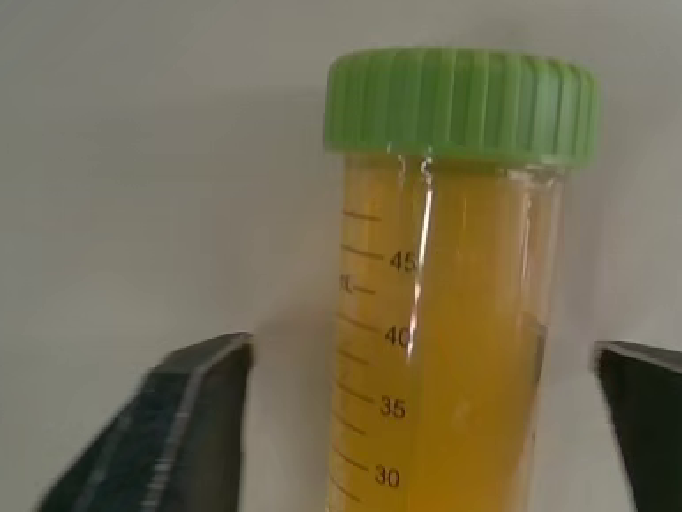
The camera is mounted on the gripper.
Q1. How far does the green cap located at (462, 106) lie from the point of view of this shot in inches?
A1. 3.3 inches from the camera.

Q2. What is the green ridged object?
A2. A screw cap

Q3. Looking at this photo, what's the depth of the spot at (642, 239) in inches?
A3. About 4.2 inches from the camera.

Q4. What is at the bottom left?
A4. It is a dark gripper finger.

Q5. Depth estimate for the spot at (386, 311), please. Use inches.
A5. 3.6 inches or so.

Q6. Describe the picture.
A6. A capped, graduated plastic tube of yellow-orange liquid lies or stands against a pale grey surface, with dark gripper fingers on either side.

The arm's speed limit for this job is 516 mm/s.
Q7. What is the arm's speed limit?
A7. The arm's speed limit is 516 mm/s.

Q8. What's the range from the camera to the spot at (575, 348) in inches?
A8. Estimated at 4.3 inches.

